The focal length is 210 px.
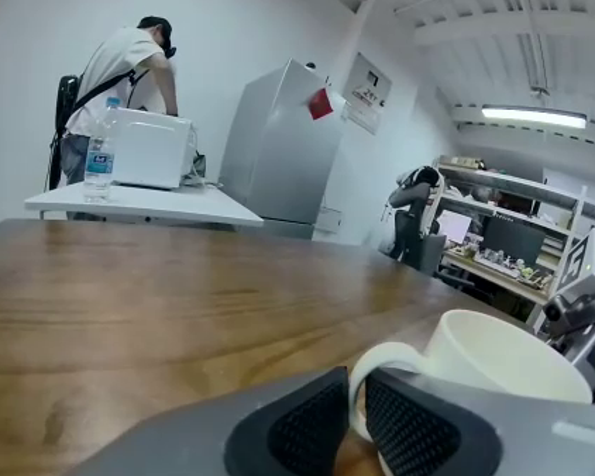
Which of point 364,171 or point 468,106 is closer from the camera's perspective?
point 364,171

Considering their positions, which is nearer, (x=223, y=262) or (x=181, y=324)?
(x=181, y=324)

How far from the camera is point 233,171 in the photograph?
54.00 inches

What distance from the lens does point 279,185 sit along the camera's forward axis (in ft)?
4.161

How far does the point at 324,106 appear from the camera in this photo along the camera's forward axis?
121.5 centimetres

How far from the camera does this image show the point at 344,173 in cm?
195.2

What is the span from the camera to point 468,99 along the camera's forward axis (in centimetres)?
232.0

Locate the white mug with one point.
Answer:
(506, 358)

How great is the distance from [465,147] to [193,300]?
4477 millimetres

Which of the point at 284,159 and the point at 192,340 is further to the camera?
the point at 284,159

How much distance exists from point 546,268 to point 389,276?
265.0 cm

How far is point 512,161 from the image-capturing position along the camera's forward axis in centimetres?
233.7

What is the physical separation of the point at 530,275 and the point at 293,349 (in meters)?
2.452

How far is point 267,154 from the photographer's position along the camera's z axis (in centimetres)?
115.0

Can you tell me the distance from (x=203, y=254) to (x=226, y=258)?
4.0 centimetres

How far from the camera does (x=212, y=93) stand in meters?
1.449

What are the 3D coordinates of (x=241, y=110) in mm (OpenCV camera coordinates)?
(-412, -876, 1413)

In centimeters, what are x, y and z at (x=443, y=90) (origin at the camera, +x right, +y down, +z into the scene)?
(208.1, -240.1, 248.3)
